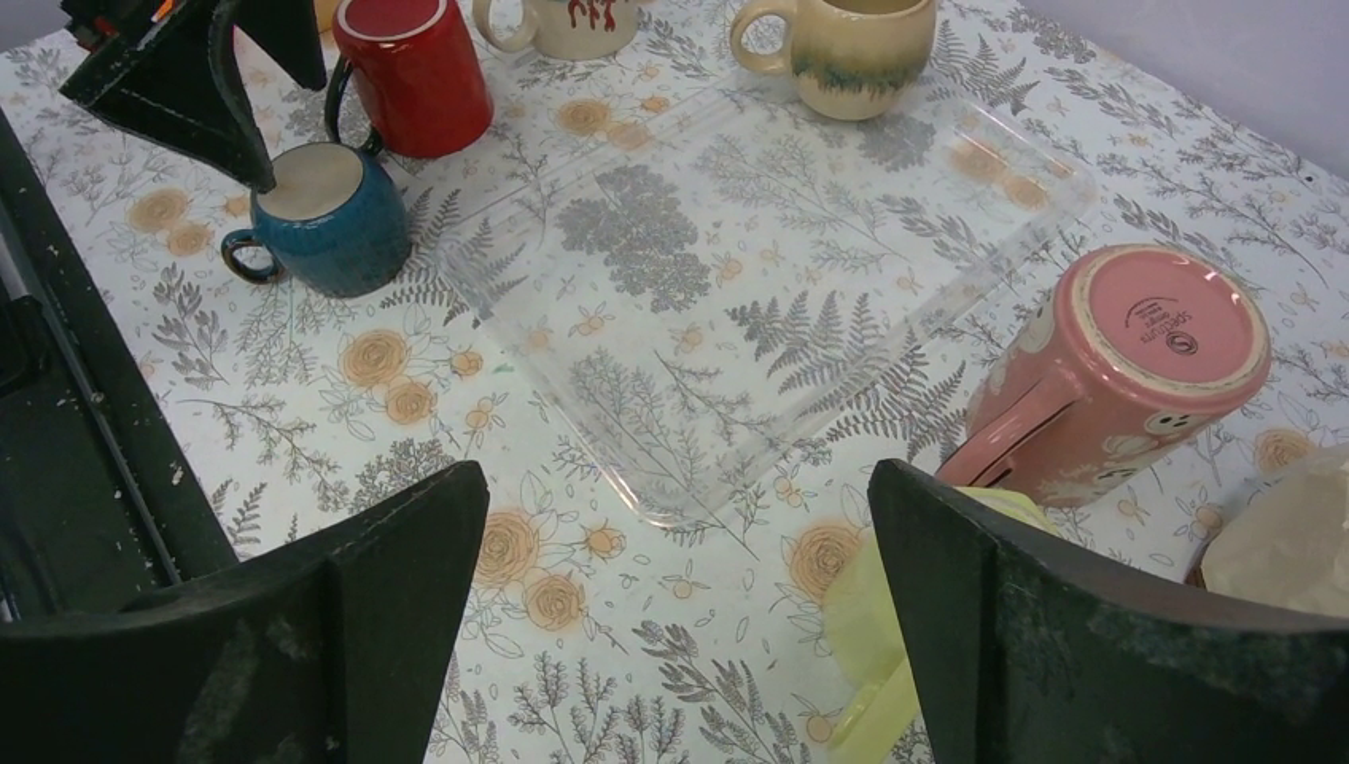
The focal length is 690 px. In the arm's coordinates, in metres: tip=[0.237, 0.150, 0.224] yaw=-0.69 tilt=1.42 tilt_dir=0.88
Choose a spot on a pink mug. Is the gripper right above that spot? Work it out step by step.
Pink mug: pixel (1114, 366)
Where the gripper would land: (681, 658)
Error right in the image ≈ 0.174 m
Error up in the image ≈ 0.086 m
Image right, in the arm's axes = (cos(yaw), sin(yaw)) = (cos(-0.69), sin(-0.69)) = (0.771, -0.637)
Image up, in the arm's axes = (-sin(yaw), cos(yaw)) = (0.637, 0.771)
Move = error right × image right + error up × image up = 0.174 × (0.771, -0.637) + 0.086 × (0.637, 0.771) = (0.189, -0.045) m
Target = tip + move = (0.237, 0.150) + (0.189, -0.045) = (0.426, 0.105) m
Distance to move = √(0.189² + (-0.045)²) = 0.194 m
Lined up (within 0.02 m)? 0.194 ≥ 0.02, so no
